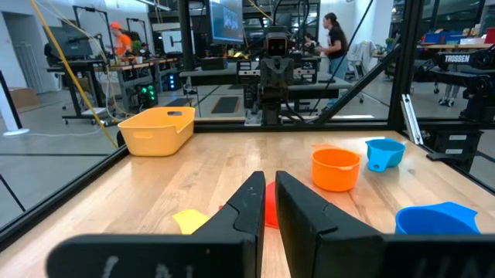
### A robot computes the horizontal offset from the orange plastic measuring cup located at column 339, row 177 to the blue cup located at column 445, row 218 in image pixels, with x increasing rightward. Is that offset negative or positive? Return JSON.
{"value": "positive"}

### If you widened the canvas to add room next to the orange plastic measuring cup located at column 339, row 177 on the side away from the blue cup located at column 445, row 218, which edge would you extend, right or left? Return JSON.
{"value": "left"}

